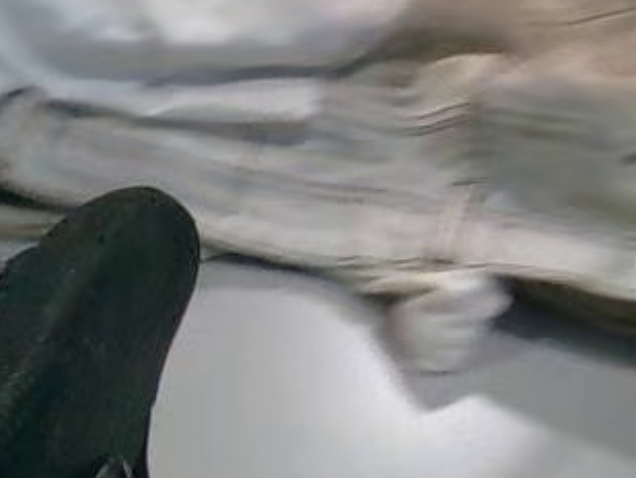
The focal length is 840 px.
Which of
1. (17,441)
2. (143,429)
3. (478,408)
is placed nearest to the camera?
(17,441)

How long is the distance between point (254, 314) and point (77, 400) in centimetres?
24.3

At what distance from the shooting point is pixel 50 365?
67 millimetres

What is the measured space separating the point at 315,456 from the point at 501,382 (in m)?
0.066

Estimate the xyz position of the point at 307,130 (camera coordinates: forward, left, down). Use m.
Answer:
(0.361, 0.004, -0.046)

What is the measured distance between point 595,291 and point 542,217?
41 mm

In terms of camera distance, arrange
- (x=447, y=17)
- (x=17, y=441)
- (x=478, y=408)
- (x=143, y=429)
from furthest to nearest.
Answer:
(x=447, y=17), (x=478, y=408), (x=143, y=429), (x=17, y=441)

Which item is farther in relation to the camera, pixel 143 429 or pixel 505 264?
pixel 505 264

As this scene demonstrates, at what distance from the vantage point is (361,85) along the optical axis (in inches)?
14.66

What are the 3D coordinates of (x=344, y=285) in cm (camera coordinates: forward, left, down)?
(32.5, -1.1, 1.8)

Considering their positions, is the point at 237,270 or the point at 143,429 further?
the point at 237,270

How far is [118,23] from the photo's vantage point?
0.334m

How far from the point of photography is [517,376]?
28.3 centimetres

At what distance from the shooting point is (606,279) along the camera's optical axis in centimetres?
27.6

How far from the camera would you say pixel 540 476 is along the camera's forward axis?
25.5cm

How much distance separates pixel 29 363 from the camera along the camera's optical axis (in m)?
0.066

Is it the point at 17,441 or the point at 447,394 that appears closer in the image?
the point at 17,441

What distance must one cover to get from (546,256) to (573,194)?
0.035m

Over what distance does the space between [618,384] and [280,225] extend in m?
0.137

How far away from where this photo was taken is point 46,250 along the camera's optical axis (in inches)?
3.21

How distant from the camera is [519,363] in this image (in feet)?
0.941

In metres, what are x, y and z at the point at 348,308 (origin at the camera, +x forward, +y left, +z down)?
(0.314, -0.012, 0.025)

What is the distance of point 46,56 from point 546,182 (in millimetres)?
200
